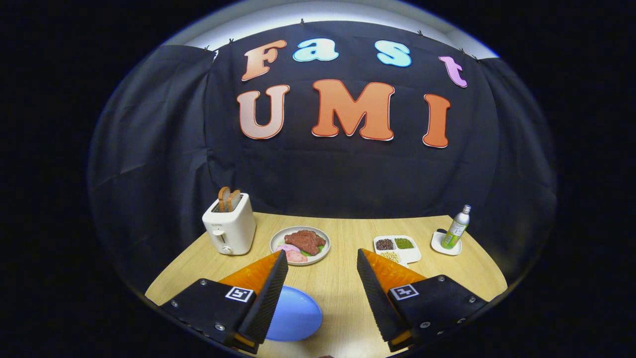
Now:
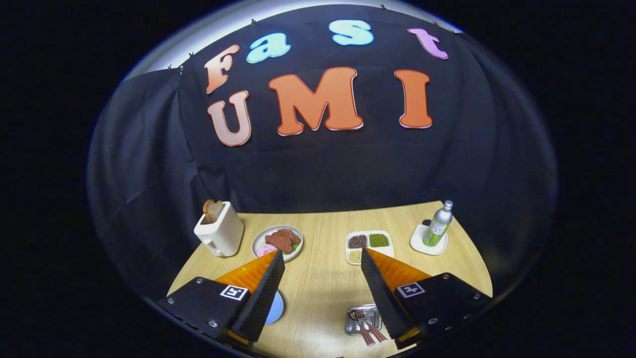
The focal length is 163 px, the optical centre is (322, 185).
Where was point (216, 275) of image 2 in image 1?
[220, 276]
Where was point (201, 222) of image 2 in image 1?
[213, 209]
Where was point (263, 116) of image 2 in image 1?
[298, 114]
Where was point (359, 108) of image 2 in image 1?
[392, 122]
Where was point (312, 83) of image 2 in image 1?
[355, 92]
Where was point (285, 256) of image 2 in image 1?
[310, 257]
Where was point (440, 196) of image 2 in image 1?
[446, 212]
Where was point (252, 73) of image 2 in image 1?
[295, 70]
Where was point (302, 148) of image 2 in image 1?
[332, 151]
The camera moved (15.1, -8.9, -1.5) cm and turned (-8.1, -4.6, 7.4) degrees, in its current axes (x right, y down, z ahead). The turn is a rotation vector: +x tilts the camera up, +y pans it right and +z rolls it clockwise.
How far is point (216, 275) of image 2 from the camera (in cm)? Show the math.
Match in image 1: (220, 276)
Lens distortion: too large to triangulate
Estimated depth ≈ 39.8 cm
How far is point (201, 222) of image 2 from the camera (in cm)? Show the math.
Match in image 1: (213, 209)
Lens distortion: too large to triangulate
Estimated depth ≈ 46.1 cm
